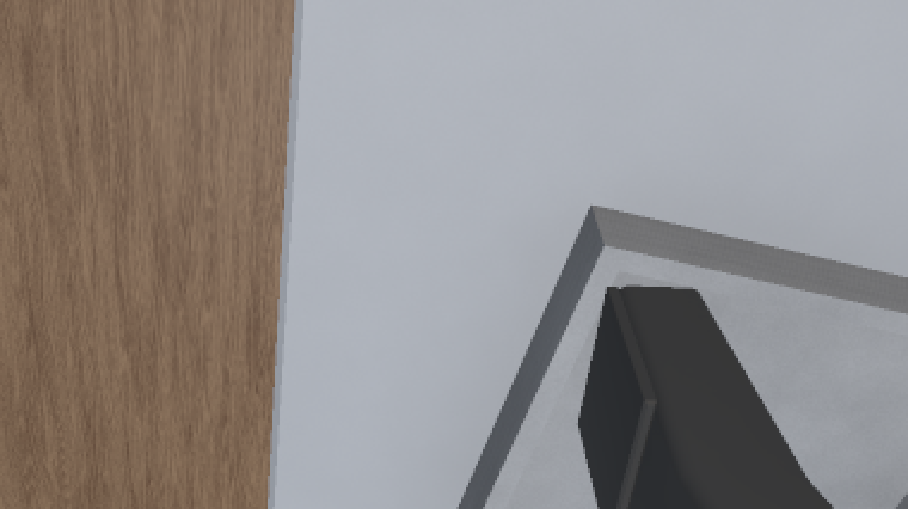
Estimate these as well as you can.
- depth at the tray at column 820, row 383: 10.2 inches
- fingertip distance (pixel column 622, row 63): 5.7 inches
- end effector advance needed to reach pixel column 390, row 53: 4.9 inches
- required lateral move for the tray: Right
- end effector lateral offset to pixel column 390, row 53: 0.7 inches to the right
